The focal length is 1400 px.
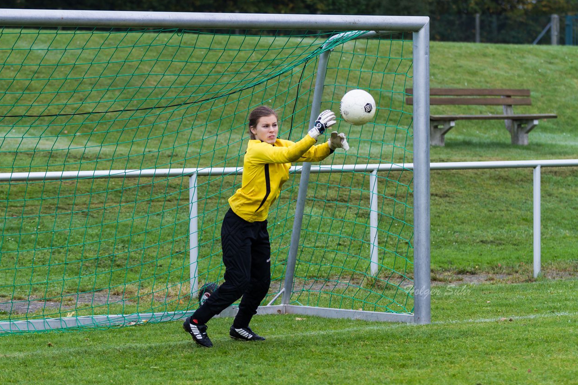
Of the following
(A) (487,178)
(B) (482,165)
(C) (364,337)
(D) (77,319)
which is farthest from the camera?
(A) (487,178)

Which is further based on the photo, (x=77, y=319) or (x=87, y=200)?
(x=87, y=200)

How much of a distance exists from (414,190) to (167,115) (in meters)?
22.3

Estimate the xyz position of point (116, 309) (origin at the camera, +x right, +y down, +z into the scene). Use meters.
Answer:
(-1.58, 1.07, 12.85)

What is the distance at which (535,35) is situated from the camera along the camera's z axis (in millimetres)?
64926

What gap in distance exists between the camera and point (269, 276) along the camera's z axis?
9.66 meters

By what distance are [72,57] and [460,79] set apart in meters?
10.7

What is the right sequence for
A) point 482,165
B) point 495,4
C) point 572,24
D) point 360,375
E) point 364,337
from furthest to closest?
point 495,4 > point 572,24 > point 482,165 > point 364,337 > point 360,375

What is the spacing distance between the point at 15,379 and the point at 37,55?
25626 mm

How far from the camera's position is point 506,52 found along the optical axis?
44.6 metres

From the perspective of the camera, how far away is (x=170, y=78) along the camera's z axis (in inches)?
1325

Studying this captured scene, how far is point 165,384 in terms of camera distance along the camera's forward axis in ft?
25.0

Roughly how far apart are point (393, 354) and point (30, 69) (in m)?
24.2

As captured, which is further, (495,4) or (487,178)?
(495,4)

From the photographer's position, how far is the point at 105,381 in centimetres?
788

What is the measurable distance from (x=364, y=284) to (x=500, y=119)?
1666 cm

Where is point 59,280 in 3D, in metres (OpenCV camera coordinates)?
(-2.04, 0.78, 12.45)

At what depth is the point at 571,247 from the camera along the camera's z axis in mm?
17467

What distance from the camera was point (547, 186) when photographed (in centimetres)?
2251

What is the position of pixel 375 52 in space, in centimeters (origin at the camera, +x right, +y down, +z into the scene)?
(233, -379, 3781)

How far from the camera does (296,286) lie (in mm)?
14555

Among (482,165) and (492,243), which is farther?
(492,243)

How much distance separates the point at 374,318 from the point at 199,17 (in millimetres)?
3197
